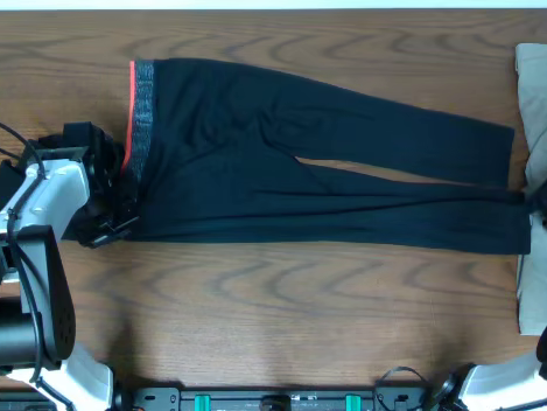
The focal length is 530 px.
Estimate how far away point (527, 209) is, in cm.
80.4
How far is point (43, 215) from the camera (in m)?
0.52
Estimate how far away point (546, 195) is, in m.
0.78
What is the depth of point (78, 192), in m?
0.64
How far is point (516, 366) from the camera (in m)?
0.59
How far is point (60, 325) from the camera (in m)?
0.48
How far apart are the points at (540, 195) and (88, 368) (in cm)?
67.0
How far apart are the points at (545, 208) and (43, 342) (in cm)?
69.7
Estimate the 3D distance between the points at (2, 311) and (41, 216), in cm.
9.5
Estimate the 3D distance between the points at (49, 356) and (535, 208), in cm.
68.4
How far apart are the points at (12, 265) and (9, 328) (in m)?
0.06
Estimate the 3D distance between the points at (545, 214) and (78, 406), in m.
0.69
